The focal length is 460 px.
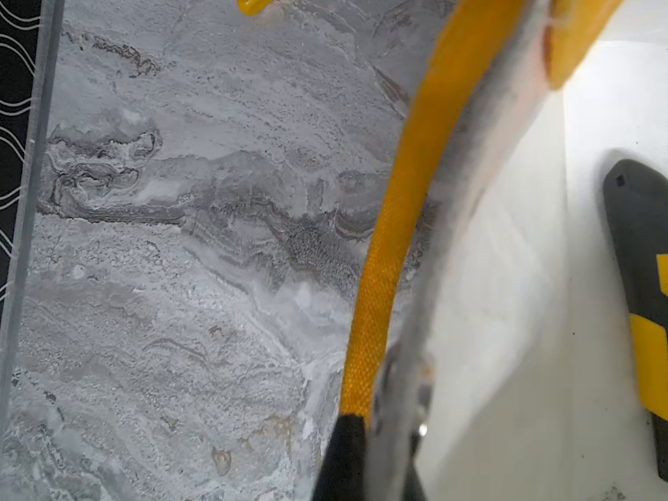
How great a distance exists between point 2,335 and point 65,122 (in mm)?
167

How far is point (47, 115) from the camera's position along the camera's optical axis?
41.4cm

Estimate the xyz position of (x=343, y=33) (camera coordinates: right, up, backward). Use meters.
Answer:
(0.008, 0.150, -0.320)

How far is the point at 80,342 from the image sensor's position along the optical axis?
36.9 centimetres

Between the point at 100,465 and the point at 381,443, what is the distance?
0.332 metres

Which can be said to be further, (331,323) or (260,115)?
(260,115)

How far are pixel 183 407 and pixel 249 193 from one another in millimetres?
141

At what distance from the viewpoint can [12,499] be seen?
375 mm

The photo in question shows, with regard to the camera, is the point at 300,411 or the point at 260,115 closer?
the point at 300,411

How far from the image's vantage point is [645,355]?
244mm

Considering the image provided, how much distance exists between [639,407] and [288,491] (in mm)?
210

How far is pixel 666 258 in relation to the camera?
0.774 feet

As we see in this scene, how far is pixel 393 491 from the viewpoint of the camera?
0.245 ft

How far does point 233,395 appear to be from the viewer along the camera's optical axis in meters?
0.323

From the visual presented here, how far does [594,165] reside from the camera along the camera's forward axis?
25.1 cm

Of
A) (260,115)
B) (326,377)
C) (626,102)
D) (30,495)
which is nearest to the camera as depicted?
(626,102)

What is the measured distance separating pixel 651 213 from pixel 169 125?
33.3cm

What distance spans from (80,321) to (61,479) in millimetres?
100

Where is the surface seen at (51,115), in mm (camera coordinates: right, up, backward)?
(-239, 111, -404)

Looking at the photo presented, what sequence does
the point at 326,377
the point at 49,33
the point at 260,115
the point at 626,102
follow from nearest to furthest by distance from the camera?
the point at 626,102 → the point at 326,377 → the point at 260,115 → the point at 49,33

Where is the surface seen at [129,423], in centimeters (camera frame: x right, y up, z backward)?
(-13.7, -10.8, -34.6)

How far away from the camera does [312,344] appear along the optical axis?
0.309 meters

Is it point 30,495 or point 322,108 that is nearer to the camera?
point 322,108
